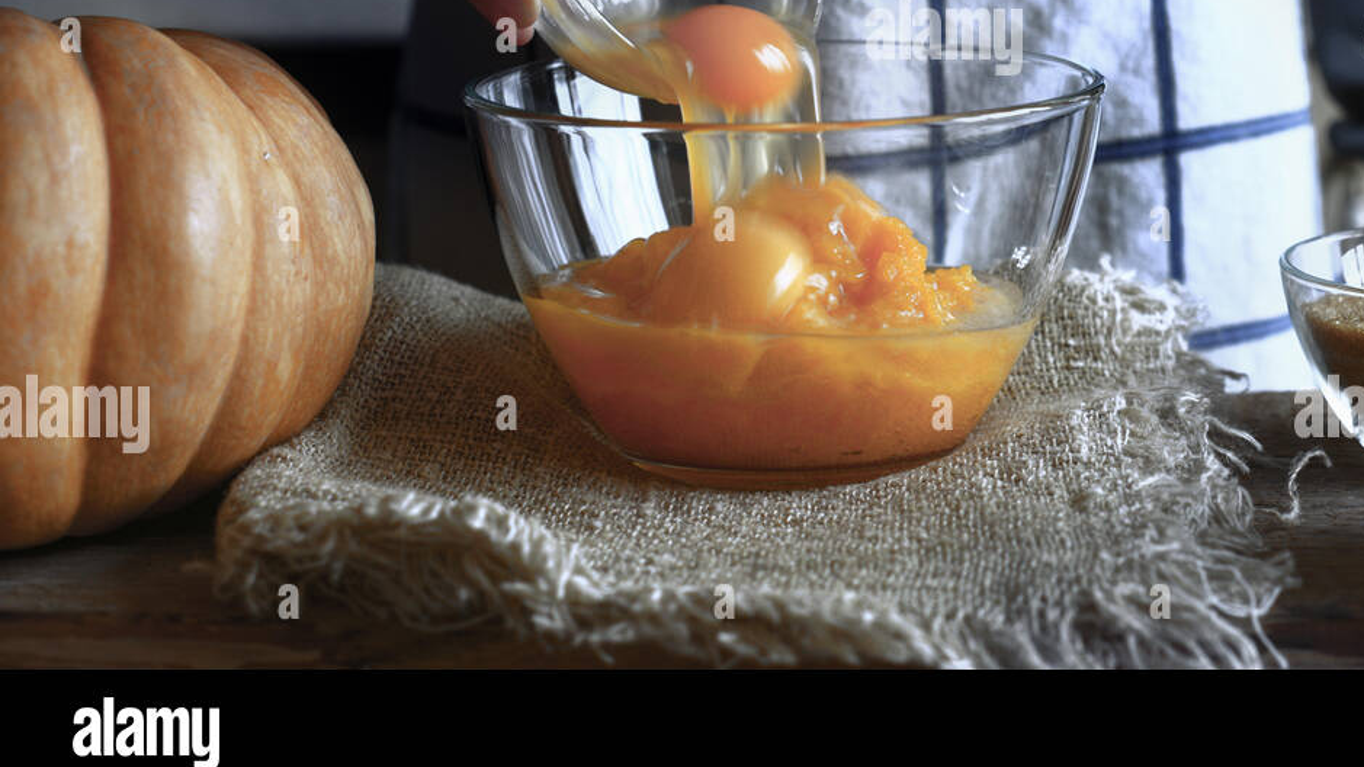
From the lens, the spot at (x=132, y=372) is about 854 millimetres away.
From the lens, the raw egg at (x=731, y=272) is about 879 millimetres away.
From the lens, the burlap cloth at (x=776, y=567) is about 817 millimetres away.
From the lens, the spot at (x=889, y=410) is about 892 millimetres away.
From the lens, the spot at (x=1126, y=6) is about 1225 millimetres away.
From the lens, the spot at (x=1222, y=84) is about 1251 millimetres away.
